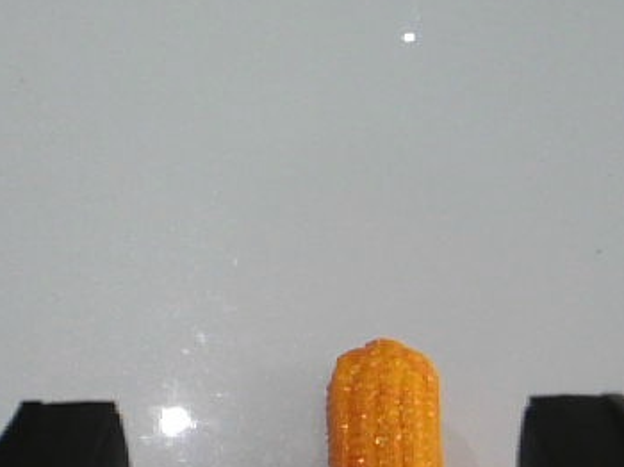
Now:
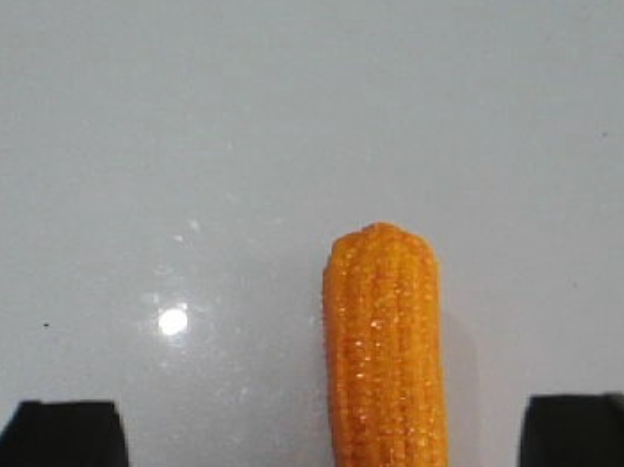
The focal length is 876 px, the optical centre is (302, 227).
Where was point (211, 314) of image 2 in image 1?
[216, 428]
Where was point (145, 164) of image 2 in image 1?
[154, 279]
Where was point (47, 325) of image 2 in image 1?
hidden
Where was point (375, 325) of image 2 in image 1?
[378, 442]
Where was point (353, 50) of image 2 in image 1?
[356, 168]
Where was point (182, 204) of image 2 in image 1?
[190, 317]
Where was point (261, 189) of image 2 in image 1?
[266, 303]
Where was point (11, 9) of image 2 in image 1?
[29, 128]
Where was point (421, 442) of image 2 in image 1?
out of view
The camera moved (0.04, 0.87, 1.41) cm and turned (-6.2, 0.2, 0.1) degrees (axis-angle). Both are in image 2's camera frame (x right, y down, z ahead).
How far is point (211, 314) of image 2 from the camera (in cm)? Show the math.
Same point in image 1: (216, 428)
Lens distortion: small
Without the rotation = (216, 428) rotated by (6.2, -0.2, -0.1) degrees = (215, 330)
Parallax in y = 330 - 314 = 16 px
Pixels from centre = 330 - 227 = 103 px
Depth = (focal length * move down - pixels from centre * move ahead) / parallax = (876 * 0.87 - 103 * 1.41) / 16 = (762.12 - 145.23) / 16 = 616.89 / 16 = 38.6 cm
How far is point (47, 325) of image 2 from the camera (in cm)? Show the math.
Same point in image 1: hidden, so can't triangulate
Estimated depth ≈ 39.5 cm
